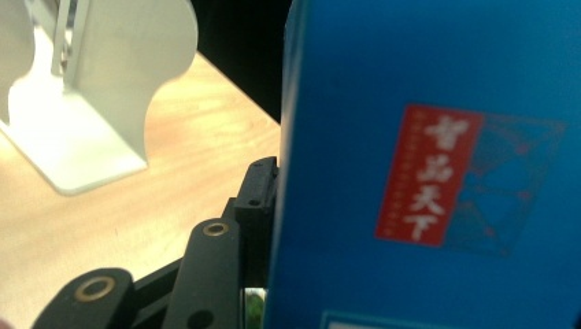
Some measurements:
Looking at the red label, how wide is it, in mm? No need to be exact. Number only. 12
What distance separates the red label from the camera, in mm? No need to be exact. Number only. 48
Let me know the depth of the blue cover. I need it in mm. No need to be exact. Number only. 45
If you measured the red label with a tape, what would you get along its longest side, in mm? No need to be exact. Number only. 24
